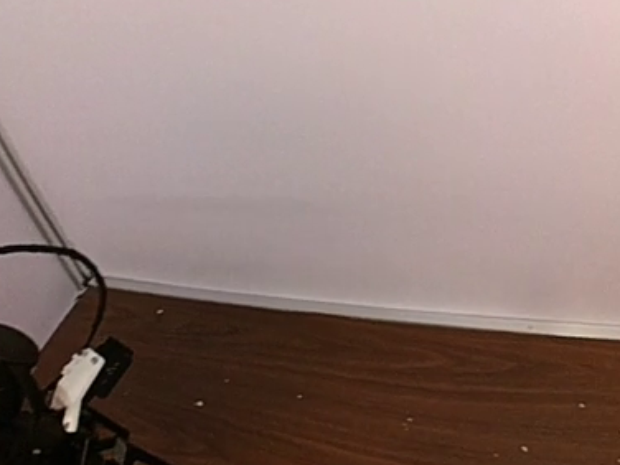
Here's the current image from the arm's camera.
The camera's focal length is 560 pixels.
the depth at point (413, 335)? Approximately 0.706 m.
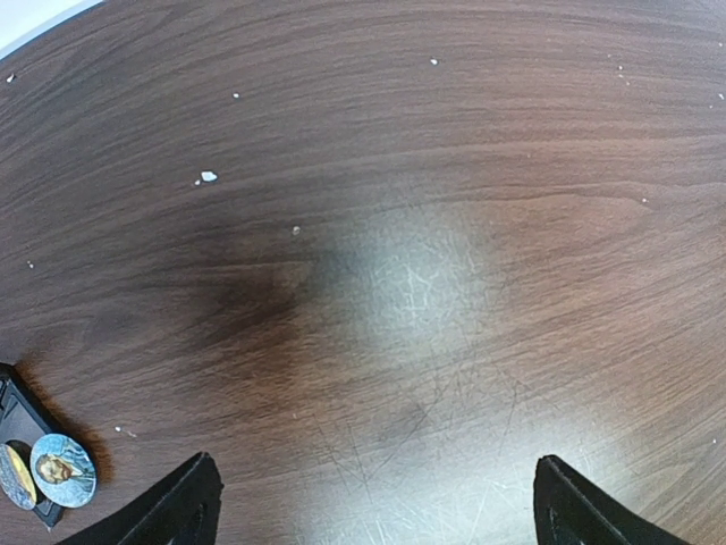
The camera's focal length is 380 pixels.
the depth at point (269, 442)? Approximately 0.170 m.
